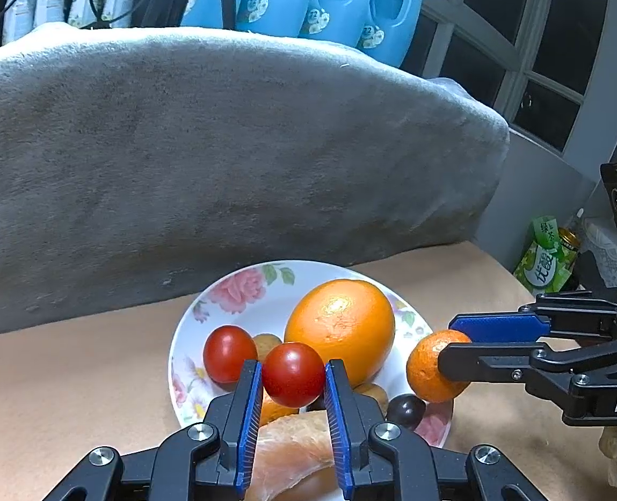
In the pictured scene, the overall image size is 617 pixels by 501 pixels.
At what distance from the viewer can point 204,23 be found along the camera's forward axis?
33.7 cm

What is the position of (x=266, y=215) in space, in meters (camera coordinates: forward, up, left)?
(0.238, 0.026, 0.031)

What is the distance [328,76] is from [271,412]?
20.2 centimetres

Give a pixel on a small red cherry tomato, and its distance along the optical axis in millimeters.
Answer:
(292, 374), 109 millimeters

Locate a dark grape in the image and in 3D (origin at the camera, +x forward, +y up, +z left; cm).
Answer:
(406,410), at (16.8, -9.0, -5.7)

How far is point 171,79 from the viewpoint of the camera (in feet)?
0.481

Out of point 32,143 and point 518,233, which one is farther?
point 518,233

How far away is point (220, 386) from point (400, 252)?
0.838 feet

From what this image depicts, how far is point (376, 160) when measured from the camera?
258 millimetres

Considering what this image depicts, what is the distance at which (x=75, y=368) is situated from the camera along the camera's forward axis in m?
0.167

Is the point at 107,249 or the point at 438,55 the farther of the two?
the point at 438,55

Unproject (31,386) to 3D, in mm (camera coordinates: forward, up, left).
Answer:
(143, -82, 179)

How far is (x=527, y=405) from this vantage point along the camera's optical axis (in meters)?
0.220

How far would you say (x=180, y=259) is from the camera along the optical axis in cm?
22.2

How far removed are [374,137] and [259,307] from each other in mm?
155

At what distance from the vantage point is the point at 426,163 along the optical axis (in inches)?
11.42

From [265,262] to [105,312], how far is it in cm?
13.4

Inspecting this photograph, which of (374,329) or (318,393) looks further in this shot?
(374,329)

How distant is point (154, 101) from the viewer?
0.149m

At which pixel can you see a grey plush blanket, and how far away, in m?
(172, 157), 0.174 m
